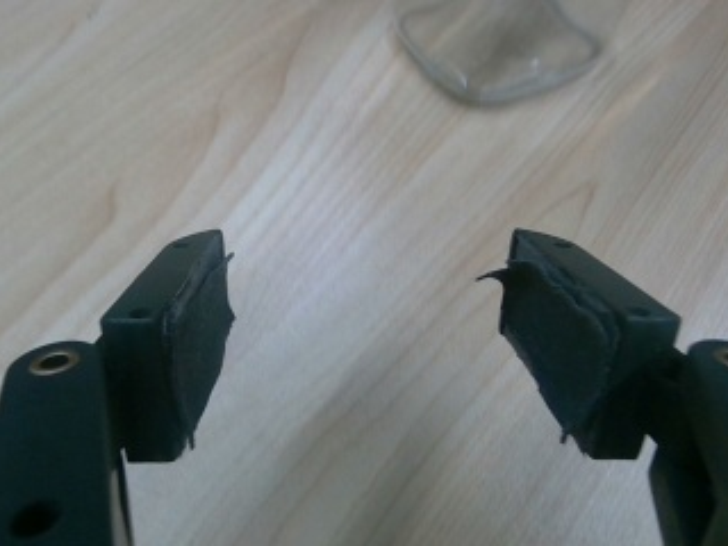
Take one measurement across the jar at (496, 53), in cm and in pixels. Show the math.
Actual span ≈ 7.5 cm
Edges: (408, 53), (599, 53)
Apparent span = 599 − 408 = 191 px
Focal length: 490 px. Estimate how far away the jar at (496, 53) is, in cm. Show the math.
Distance from the camera = focal length × actual span / apparent span = 490 × 7.5 / 191 = 19.2 cm
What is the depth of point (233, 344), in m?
0.146
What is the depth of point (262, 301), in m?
0.152
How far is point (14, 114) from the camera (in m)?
0.202
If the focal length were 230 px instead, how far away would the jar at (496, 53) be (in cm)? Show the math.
Distance from the camera = focal length × actual span / apparent span = 230 × 7.5 / 191 = 9.0 cm
